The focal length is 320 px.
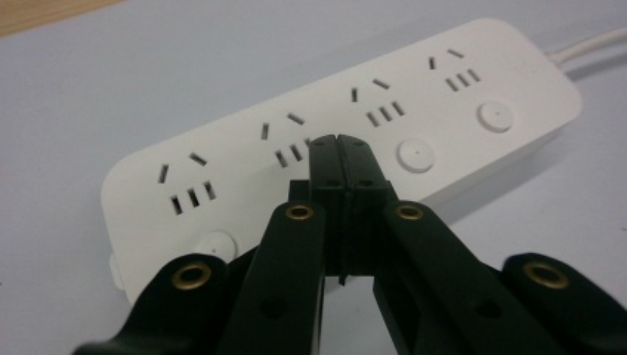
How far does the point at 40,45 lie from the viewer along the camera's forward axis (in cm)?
18.4

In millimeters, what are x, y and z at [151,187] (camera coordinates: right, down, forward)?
(-60, 3, 117)

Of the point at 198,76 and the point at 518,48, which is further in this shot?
the point at 198,76

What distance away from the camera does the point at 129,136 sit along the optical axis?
162 millimetres

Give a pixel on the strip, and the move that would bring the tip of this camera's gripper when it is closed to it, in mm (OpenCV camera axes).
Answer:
(460, 82), offset (61, -38, 36)

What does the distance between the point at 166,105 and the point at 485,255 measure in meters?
0.175

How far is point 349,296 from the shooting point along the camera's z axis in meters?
0.136

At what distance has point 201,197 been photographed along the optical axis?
0.382ft

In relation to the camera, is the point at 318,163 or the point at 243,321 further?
the point at 318,163

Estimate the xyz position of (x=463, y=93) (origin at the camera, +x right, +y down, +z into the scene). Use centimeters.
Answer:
(6.6, -3.7, 14.1)

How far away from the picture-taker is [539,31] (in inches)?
8.10

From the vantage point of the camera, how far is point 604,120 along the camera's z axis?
0.588 ft

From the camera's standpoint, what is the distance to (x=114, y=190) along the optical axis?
0.116 metres

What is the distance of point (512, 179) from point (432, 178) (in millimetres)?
67

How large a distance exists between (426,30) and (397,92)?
9.2 cm

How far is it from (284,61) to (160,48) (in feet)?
0.241

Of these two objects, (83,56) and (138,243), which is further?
(83,56)

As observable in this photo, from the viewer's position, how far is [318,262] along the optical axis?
0.062 metres
